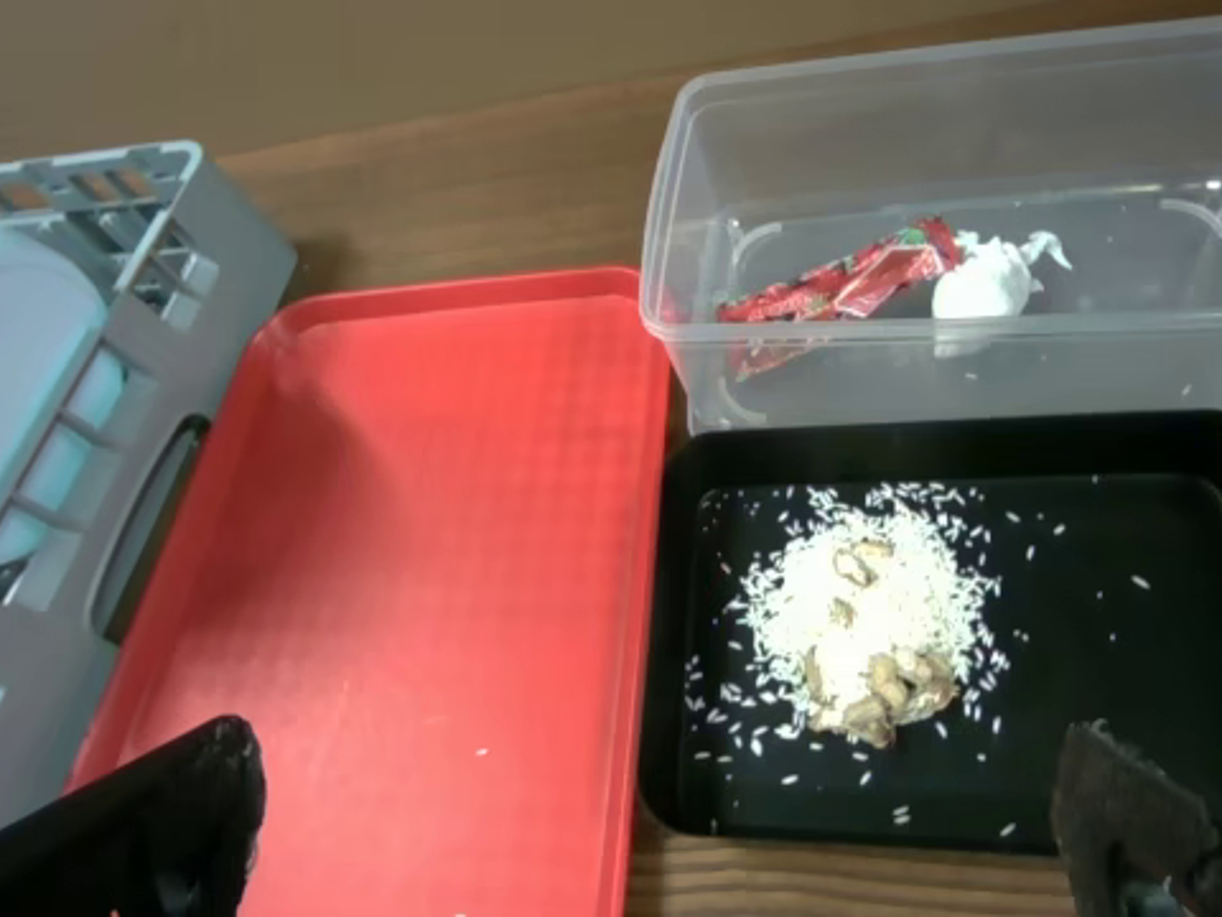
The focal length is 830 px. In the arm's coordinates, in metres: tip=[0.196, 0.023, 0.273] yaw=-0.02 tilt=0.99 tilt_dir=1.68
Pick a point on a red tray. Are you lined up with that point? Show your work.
Red tray: at (395, 607)
Spot straight below the gripper: (794, 903)
Error right in the image ≈ -0.202 m
Error up in the image ≈ 0.141 m
Image right, in the arm's axes = (cos(yaw), sin(yaw)) = (cos(-0.02), sin(-0.02)) = (1.000, -0.020)
Image up, in the arm's axes = (-sin(yaw), cos(yaw)) = (0.020, 1.000)
Move = error right × image right + error up × image up = -0.202 × (1.000, -0.020) + 0.141 × (0.020, 1.000) = (-0.199, 0.145) m
New position = tip + move = (0.196, 0.023) + (-0.199, 0.145) = (-0.003, 0.168) m
Distance to move = √((-0.199)² + 0.145²) = 0.246 m
Lined up (within 0.02 m)? 0.246 ≥ 0.02, so no
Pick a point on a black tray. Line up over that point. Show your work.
Black tray: at (1205, 661)
Spot straight below the gripper: (794, 903)
Error right in the image ≈ 0.178 m
Error up in the image ≈ 0.090 m
Image right, in the arm's axes = (cos(yaw), sin(yaw)) = (cos(-0.02), sin(-0.02)) = (1.000, -0.020)
Image up, in the arm's axes = (-sin(yaw), cos(yaw)) = (0.020, 1.000)
Move = error right × image right + error up × image up = 0.178 × (1.000, -0.020) + 0.090 × (0.020, 1.000) = (0.180, 0.086) m
New position = tip + move = (0.196, 0.023) + (0.180, 0.086) = (0.376, 0.109) m
Distance to move = √(0.180² + 0.086²) = 0.199 m
Lined up already (within 0.02 m)? 0.199 ≥ 0.02, so no
